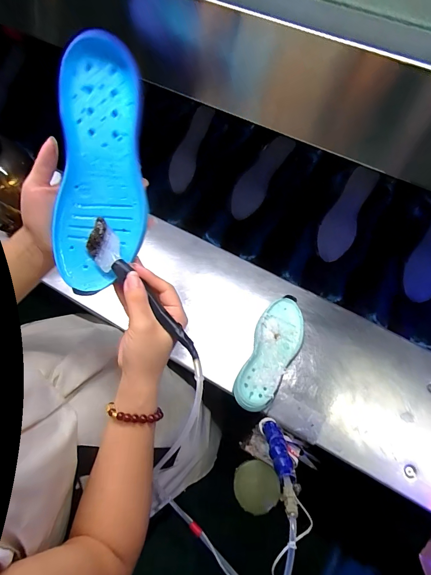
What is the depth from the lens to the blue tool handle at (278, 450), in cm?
42.6
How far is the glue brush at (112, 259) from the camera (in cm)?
32.1
